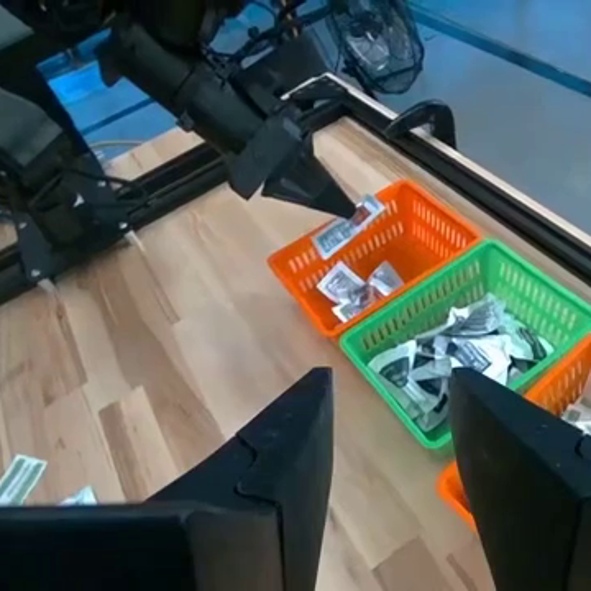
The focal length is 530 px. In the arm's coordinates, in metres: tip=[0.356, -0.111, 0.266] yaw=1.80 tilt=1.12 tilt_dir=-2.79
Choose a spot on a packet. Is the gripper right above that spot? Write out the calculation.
Packet: at (355, 220)
Going straight down, the gripper lands: below the image
Error right in the image ≈ -0.053 m
Error up in the image ≈ 0.291 m
Image right, in the arm's axes = (cos(yaw), sin(yaw)) = (cos(1.80), sin(1.80)) = (-0.227, 0.974)
Image up, in the arm's axes = (-sin(yaw), cos(yaw)) = (-0.974, -0.227)
Move = error right × image right + error up × image up = -0.053 × (-0.227, 0.974) + 0.291 × (-0.974, -0.227) = (-0.271, -0.118) m
Goal = tip + move = (0.356, -0.111) + (-0.271, -0.118) = (0.085, -0.229) m
Distance to move = √((-0.271)² + (-0.118)²) = 0.296 m
Lined up (within 0.02 m)? 0.296 ≥ 0.02, so no
